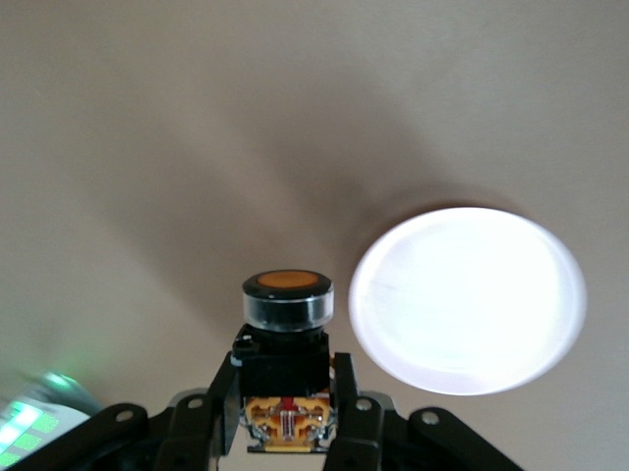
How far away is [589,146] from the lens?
0.275 meters

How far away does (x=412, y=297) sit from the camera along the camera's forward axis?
0.345 m

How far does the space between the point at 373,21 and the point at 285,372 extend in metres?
0.251

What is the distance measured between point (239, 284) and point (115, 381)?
0.237 metres

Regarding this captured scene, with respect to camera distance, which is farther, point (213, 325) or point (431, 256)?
point (213, 325)

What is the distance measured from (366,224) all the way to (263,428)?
0.707 feet

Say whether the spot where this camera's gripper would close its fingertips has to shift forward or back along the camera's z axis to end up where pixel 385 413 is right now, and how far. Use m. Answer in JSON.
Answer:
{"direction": "back", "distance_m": 0.044}

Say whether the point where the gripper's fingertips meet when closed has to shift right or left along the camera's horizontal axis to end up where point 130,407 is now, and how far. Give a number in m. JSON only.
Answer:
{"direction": "left", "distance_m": 0.045}

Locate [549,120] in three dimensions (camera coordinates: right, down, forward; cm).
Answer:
(16.9, -8.5, 27.4)

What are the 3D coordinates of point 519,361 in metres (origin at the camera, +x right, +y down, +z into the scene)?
(0.182, 0.112, 0.340)

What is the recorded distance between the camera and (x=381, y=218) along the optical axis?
326 mm

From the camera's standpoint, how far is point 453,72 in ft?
0.902

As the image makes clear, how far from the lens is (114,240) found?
1.283ft

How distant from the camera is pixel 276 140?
31.9cm

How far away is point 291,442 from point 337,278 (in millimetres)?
219

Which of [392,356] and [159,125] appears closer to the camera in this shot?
[159,125]

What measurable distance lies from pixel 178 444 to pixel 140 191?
12.44 inches

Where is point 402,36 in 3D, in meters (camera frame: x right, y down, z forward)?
(0.062, -0.145, 0.273)

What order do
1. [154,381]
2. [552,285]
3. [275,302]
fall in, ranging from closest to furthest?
[275,302]
[552,285]
[154,381]

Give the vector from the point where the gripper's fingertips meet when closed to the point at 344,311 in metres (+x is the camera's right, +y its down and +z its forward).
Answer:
(0.037, 0.012, 0.205)

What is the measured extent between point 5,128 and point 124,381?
0.309m

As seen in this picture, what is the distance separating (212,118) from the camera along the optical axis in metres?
0.322

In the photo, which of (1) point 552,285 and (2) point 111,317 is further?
(2) point 111,317

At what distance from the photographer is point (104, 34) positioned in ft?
1.029

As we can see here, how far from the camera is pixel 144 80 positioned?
32.2cm

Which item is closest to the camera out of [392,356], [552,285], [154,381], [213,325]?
[552,285]

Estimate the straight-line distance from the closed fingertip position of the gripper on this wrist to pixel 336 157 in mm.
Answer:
198
